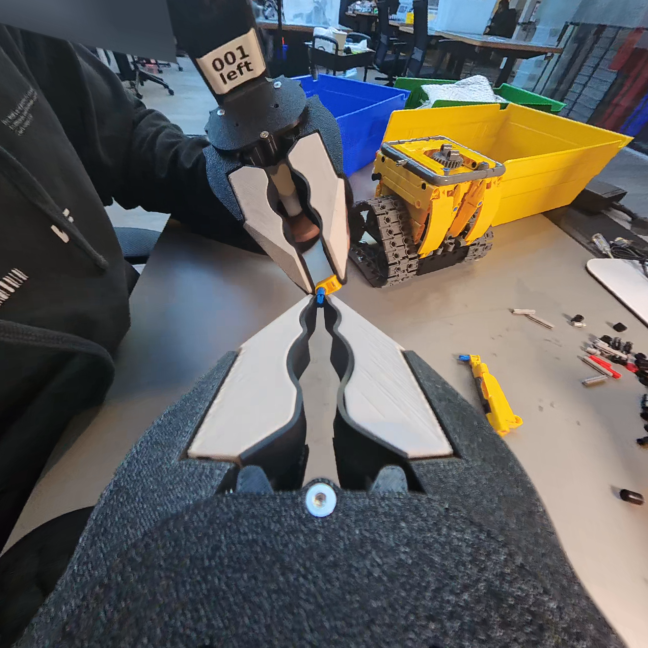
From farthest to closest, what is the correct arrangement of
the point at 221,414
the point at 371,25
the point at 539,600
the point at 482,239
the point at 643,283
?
the point at 371,25 → the point at 643,283 → the point at 482,239 → the point at 221,414 → the point at 539,600

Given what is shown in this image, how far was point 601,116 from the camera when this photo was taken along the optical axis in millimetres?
3514

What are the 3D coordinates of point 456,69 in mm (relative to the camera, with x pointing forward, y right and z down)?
(2911, 1418, -2726)

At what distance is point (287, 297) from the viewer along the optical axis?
0.29 metres

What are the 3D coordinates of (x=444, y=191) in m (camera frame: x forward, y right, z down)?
(0.238, 0.106, -0.116)

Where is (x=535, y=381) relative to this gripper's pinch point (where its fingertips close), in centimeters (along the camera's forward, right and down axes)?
(8.5, 18.4, 6.5)

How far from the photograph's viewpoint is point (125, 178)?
12.92 inches

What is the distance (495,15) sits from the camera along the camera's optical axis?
3786 mm

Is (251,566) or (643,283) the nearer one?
(251,566)

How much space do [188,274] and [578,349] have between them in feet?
1.33

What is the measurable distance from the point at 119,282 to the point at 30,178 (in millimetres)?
87

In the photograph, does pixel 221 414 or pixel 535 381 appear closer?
pixel 221 414

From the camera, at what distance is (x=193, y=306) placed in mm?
270

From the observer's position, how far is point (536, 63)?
4.07 metres

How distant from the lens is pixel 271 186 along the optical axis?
0.584 feet

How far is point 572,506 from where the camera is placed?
0.18 m

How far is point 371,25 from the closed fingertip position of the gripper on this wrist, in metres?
6.07

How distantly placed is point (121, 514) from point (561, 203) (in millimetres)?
637

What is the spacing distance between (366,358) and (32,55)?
37.5 cm

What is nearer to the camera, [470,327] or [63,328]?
[63,328]

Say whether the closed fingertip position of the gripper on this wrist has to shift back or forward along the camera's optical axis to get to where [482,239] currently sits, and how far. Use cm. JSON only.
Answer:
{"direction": "forward", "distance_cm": 15.7}

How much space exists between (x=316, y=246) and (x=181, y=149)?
185 mm

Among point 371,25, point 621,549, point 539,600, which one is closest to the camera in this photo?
point 539,600

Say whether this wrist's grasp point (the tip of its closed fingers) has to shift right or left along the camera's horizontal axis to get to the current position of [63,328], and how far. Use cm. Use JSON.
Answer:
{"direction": "left", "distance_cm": 17.7}

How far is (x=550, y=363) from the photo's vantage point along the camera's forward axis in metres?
0.25

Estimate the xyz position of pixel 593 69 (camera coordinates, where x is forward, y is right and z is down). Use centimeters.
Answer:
(352.9, 350.3, -330.1)

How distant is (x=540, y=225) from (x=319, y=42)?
6.958ft
